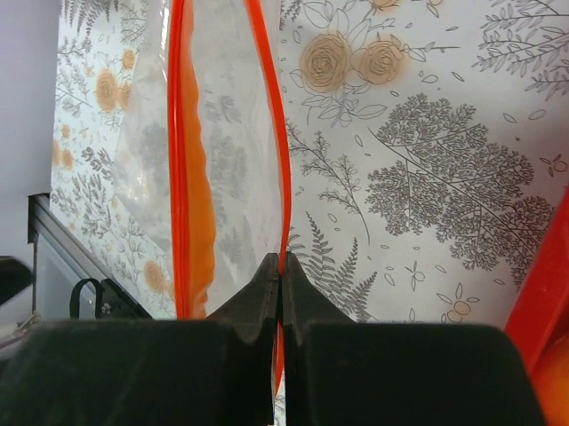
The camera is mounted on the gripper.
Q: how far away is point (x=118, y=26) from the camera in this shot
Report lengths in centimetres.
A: 36.1
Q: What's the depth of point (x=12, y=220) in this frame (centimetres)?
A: 54.9
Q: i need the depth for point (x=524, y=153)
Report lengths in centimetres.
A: 18.7
